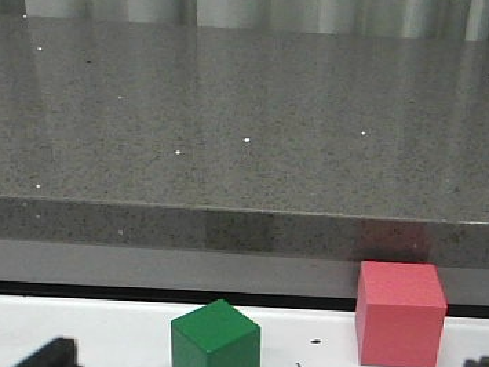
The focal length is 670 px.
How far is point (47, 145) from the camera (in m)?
0.635
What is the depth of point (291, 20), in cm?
111.4
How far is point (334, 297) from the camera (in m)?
0.586
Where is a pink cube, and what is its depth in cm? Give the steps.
Pixel: (401, 298)
Edges: (398, 365), (403, 263)
Size in pixels = √((403 − 398)² + (365 − 263)²) = 102 px
True size ≈ 8.0 cm
Distance = focal length × true size ÷ size in pixels = 670 × 8.0 ÷ 102 = 52.5 cm
